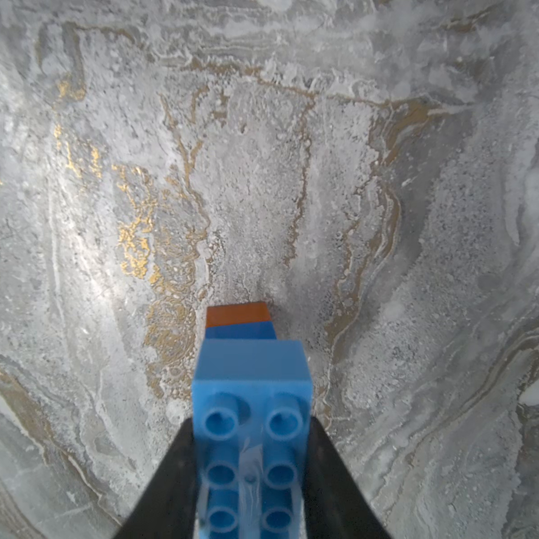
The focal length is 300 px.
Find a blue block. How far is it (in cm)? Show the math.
Position in the image: (253, 378)
Endpoints: (195, 438), (307, 438)
Size in pixels = 307 - 195 = 112 px
True size ≈ 3.0 cm
Depth = focal length * true size / size in pixels = 300 * 3.0 / 112 = 8.0 cm
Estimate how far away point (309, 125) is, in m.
0.138
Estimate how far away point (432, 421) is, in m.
0.205
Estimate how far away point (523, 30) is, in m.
0.136
